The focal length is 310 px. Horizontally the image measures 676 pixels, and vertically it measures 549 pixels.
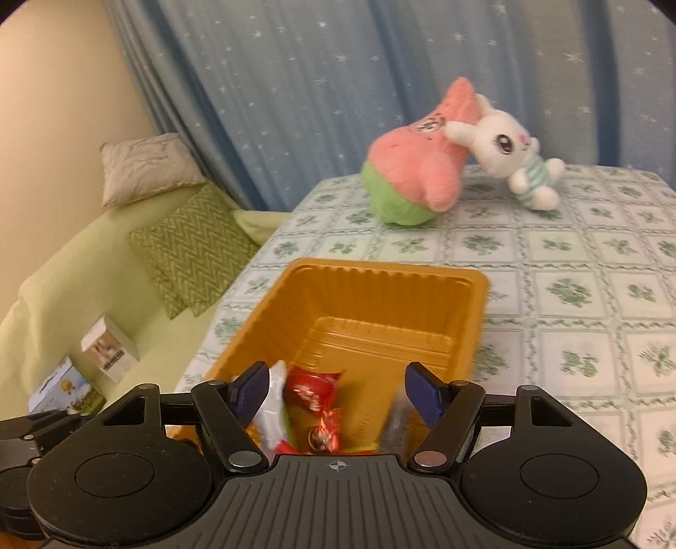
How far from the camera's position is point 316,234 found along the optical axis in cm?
51.4

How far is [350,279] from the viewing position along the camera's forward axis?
1.054 ft

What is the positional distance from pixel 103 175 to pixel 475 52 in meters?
1.46

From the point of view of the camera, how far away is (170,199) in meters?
1.07

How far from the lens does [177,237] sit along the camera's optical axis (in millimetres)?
1014

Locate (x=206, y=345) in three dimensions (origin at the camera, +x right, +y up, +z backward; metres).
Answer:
(-0.171, -0.069, -0.384)

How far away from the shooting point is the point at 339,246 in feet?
1.54

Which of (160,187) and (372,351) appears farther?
(160,187)

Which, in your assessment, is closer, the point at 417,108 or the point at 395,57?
the point at 395,57

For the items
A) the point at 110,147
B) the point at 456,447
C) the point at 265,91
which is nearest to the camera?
the point at 456,447

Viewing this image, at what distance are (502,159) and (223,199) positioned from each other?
1084 millimetres

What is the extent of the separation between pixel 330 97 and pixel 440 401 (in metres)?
0.87

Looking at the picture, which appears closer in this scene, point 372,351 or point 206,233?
point 372,351

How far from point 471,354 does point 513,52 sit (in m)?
0.66

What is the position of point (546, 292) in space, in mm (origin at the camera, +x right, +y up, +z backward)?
(223, 0, -284)

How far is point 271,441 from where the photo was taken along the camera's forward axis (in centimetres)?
23.6

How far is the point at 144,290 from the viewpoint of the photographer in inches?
41.94

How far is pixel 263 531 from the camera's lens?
0.04 meters

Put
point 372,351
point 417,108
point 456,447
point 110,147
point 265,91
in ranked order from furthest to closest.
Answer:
point 110,147 → point 265,91 → point 417,108 → point 372,351 → point 456,447

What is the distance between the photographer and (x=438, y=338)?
0.972 feet

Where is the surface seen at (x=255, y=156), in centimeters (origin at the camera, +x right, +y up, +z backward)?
(-31.7, 52.9, -111.8)

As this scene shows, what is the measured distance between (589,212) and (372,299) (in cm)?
36.3

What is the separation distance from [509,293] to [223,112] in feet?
3.85
